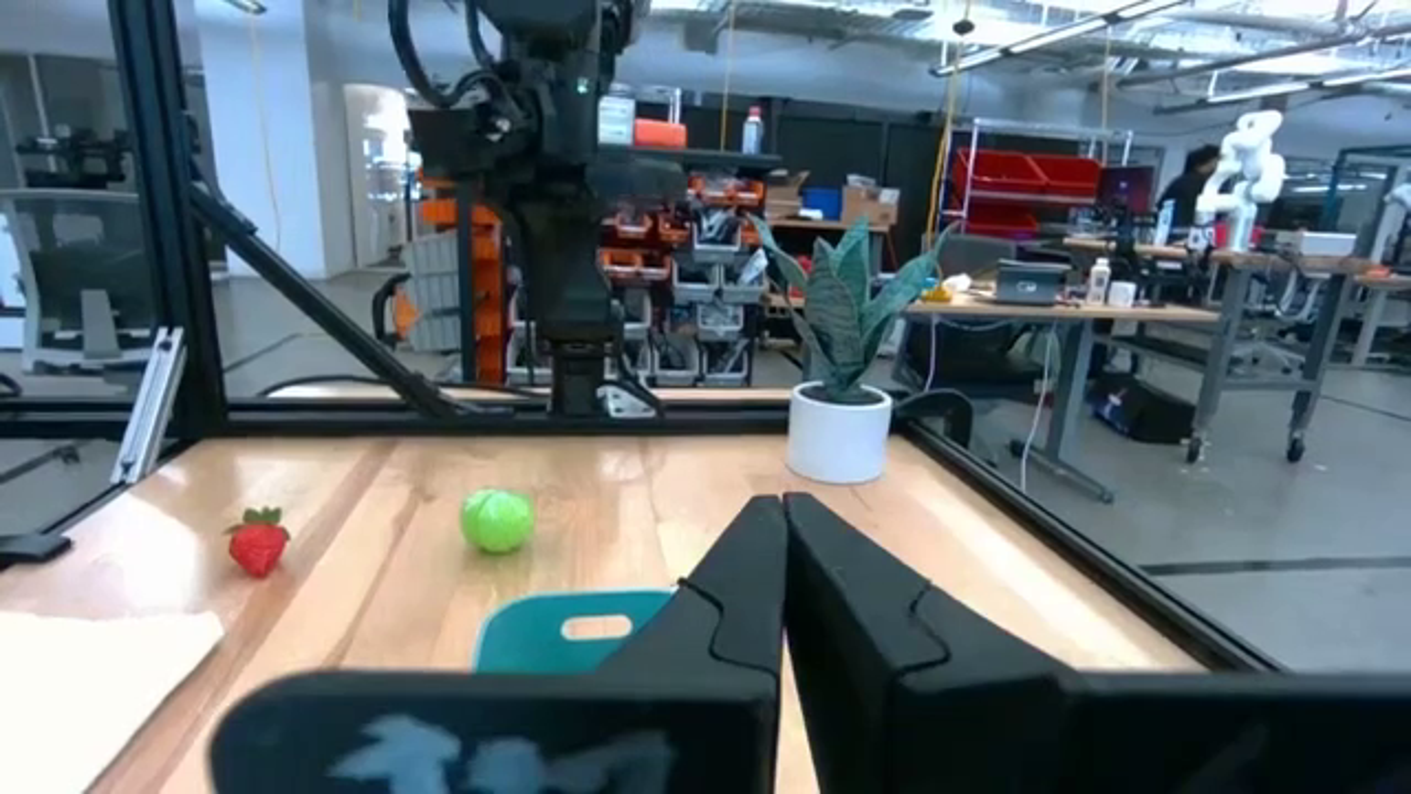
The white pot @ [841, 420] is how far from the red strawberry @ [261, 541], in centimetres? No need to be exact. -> Straight line: 46 centimetres.
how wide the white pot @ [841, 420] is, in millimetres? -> Somewhere near 95 millimetres.
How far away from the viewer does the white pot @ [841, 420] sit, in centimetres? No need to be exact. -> Close to 65 centimetres.
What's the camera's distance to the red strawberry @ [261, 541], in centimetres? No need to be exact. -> About 46 centimetres.
